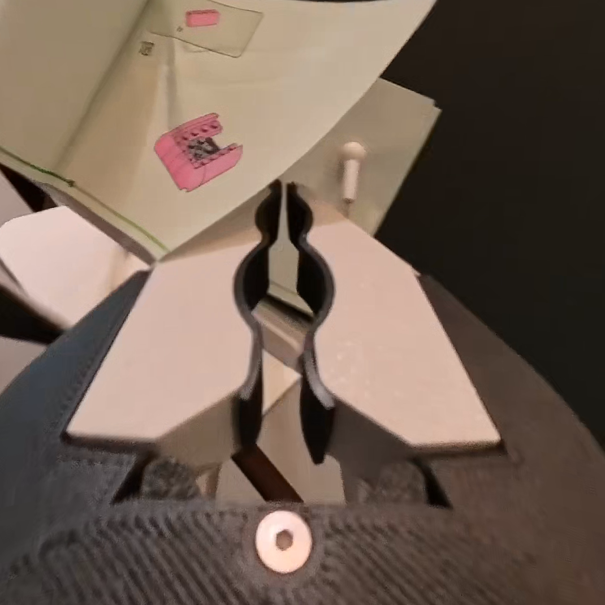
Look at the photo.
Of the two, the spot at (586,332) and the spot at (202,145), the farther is the spot at (586,332).
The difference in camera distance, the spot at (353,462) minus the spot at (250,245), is -0.9 inches.
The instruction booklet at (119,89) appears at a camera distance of 7.0 inches.
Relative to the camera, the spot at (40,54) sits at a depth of 6.1 inches.
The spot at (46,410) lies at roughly 2.8 inches from the camera.
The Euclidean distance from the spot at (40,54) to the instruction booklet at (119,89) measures 1.2 inches.
